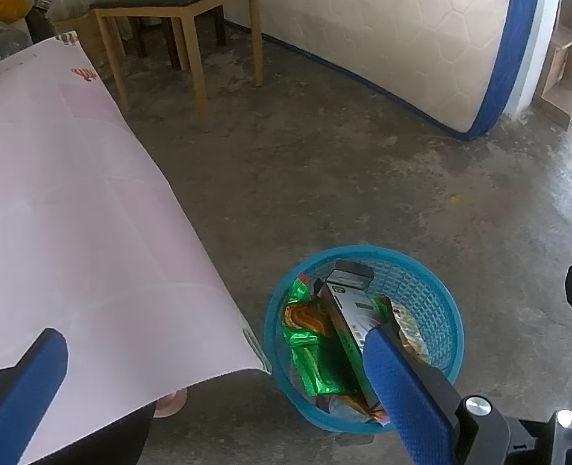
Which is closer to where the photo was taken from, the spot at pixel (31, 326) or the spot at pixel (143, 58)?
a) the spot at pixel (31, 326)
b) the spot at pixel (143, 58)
a)
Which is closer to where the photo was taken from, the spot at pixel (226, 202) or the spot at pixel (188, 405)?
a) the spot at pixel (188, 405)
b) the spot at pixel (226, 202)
a)
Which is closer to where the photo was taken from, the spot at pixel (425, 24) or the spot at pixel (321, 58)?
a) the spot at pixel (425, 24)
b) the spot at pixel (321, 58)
a)
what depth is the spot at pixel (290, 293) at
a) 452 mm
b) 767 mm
a)
